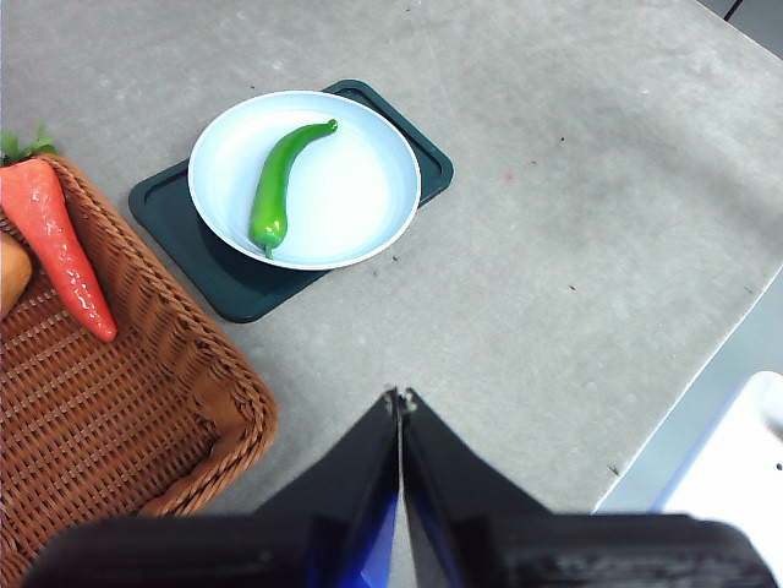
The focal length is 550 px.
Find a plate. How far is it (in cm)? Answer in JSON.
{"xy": [355, 180], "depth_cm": 52.7}
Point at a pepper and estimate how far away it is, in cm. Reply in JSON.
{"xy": [267, 232], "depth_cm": 45.0}
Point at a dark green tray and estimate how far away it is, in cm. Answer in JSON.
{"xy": [242, 287], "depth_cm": 45.3}
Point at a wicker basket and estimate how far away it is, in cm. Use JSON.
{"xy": [144, 422], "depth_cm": 38.3}
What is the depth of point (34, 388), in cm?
38.1
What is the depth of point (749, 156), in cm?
63.7
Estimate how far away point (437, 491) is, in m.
0.084
